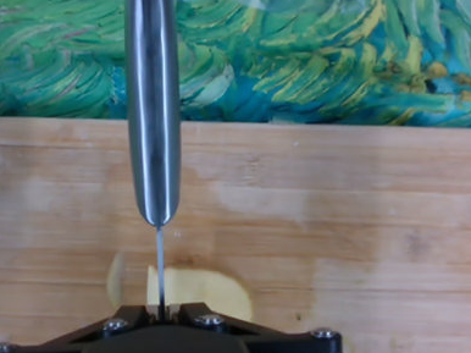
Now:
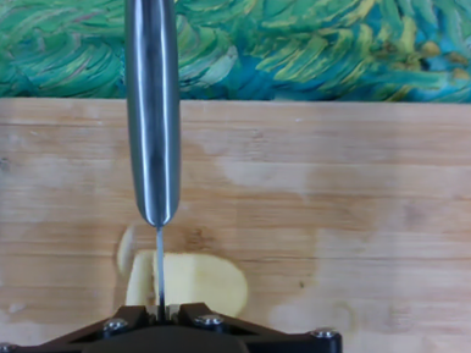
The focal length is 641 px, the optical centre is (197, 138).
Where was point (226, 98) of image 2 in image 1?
[221, 119]
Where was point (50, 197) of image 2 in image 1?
[36, 221]
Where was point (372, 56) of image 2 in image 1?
[376, 77]
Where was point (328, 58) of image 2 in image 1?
[329, 78]
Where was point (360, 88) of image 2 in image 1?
[362, 111]
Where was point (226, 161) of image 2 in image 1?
[221, 186]
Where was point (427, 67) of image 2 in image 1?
[433, 89]
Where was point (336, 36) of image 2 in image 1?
[337, 55]
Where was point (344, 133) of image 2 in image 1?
[345, 158]
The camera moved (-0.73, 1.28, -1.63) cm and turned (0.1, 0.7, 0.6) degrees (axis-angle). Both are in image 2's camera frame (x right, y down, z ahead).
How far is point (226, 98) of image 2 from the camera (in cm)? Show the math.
Same point in image 1: (221, 119)
Lens distortion: small
Corrected for the turn = (221, 119) rotated by (-0.1, -0.7, -0.6) degrees = (213, 120)
Shift in y = 120 - 98 = 22 px
Pixels from centre = 120 - 138 = -18 px
Depth = (focal length * move down - pixels from centre * move ahead) / shift = (641 * 1.28 - (-18) * (-1.63)) / 22 = (820.48 - 29.34) / 22 = 791.14 / 22 = 36.0 cm
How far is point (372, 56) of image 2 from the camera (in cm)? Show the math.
Same point in image 1: (376, 77)
Lens distortion: too large to triangulate
Estimated depth ≈ 37.7 cm
